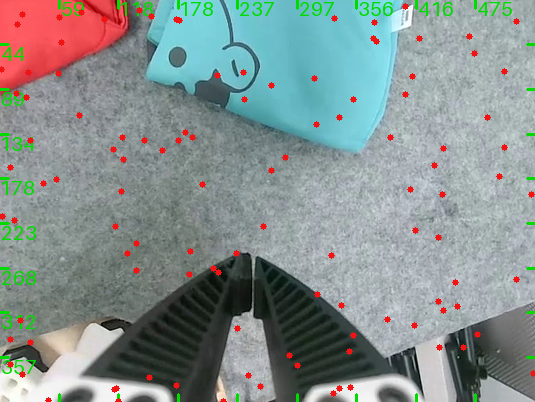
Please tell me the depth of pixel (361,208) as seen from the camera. About 288 mm.
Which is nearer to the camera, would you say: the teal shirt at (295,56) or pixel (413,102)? The teal shirt at (295,56) sits closer.
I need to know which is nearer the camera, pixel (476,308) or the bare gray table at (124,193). Looks like the bare gray table at (124,193).
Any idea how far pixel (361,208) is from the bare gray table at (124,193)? It's about 165 mm.
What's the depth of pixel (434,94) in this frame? 297 mm or so.
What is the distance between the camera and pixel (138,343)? 88 mm.
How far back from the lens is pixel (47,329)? Looks like 234 mm.
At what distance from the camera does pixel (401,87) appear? Approximately 289 mm.
